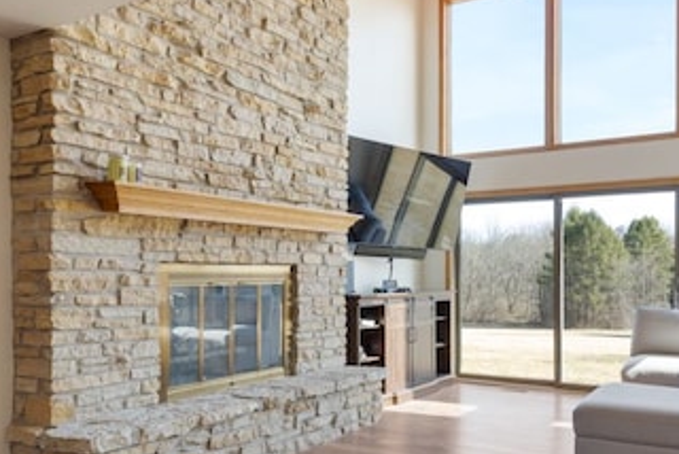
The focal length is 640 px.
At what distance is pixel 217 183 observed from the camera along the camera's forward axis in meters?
4.13

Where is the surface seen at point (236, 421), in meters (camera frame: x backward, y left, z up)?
(-3.67, 0.57, -1.11)

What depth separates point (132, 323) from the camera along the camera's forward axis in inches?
141

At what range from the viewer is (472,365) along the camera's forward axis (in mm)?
6682

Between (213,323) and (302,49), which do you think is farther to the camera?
(302,49)

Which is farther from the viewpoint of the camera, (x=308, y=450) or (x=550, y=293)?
(x=550, y=293)

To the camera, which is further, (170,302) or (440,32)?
(440,32)

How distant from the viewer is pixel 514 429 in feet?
14.4

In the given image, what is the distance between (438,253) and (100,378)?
429 cm

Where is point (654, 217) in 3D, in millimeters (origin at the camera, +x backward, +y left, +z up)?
(-5738, -2976, 94)

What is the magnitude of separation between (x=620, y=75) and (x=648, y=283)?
204 centimetres

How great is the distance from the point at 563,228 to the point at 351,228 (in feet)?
7.53

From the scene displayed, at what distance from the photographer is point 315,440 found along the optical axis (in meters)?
4.21

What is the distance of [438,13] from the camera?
7.34m

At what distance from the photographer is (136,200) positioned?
3.41m

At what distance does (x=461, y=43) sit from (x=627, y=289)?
328 centimetres

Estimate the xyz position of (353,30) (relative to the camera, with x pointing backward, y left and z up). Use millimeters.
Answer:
(-6340, -170, 1843)

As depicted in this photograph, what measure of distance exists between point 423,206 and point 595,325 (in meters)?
2.08

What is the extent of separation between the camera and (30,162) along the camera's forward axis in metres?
3.38

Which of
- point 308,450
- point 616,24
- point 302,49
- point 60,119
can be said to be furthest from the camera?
point 616,24

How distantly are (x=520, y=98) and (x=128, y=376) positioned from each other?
192 inches

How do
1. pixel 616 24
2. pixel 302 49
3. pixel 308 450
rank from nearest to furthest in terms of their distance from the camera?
pixel 308 450 → pixel 302 49 → pixel 616 24

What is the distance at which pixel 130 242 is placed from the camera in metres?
3.60
